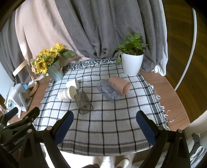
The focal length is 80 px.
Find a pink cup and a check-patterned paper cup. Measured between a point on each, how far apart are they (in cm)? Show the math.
Pink cup: pixel (119, 84), depth: about 36.7 cm
Check-patterned paper cup: pixel (66, 93), depth: about 36.3 cm
Gap across the image: about 26.3 cm
Depth gap = 36.7 - 36.3 = 0.4 cm
Straight-line distance = sqrt(gap across the image^2 + depth gap^2) = sqrt(26.3^2 + 0.4^2) = 26.3 cm
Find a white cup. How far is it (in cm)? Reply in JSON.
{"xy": [73, 83], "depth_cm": 41.3}
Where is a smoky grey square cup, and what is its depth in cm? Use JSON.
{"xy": [84, 102], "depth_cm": 33.2}
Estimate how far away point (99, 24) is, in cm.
40.8
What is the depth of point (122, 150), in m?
0.22
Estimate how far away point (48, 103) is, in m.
0.40
